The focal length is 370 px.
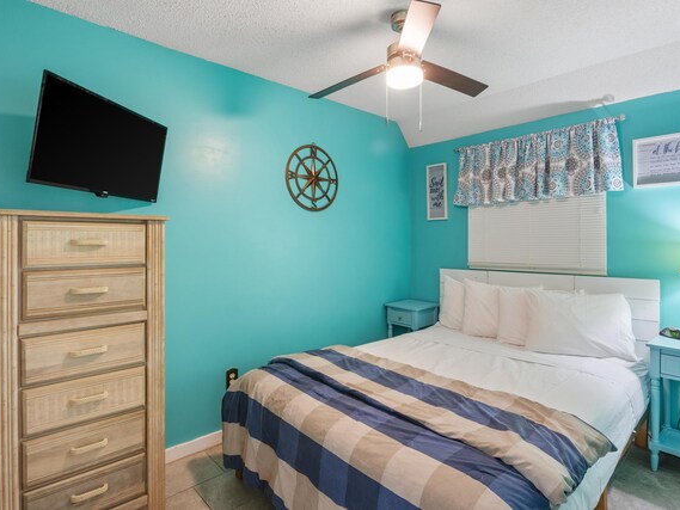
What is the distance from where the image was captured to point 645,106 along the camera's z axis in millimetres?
2604

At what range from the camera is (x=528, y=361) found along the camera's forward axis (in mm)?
2412

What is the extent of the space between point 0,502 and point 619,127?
4.11m

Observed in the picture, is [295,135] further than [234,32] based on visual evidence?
Yes

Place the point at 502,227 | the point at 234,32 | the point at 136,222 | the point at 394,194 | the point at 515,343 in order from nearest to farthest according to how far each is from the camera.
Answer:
1. the point at 136,222
2. the point at 234,32
3. the point at 515,343
4. the point at 502,227
5. the point at 394,194

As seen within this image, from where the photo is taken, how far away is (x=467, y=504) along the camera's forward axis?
1118 millimetres

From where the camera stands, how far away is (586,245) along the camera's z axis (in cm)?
292

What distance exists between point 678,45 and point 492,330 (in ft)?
7.19

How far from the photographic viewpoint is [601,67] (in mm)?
2542

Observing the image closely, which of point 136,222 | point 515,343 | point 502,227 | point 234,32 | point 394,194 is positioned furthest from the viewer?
point 394,194

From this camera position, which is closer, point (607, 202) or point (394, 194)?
point (607, 202)

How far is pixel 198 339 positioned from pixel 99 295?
978mm

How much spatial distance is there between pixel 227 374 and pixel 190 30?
227 cm

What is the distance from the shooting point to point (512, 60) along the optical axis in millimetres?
2520

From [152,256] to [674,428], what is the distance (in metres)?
3.52

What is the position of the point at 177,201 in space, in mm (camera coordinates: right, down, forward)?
(-1069, -354, 2481)

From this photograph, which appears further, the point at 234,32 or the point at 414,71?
the point at 234,32

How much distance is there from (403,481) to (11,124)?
247 centimetres

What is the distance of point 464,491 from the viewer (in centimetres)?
116

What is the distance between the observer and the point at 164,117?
243 cm

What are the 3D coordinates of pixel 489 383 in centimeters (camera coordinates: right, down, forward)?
(82, 71, 204)

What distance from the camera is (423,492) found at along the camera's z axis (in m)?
1.20

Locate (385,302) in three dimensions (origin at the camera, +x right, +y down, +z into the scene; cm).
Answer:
(48, 51, 393)
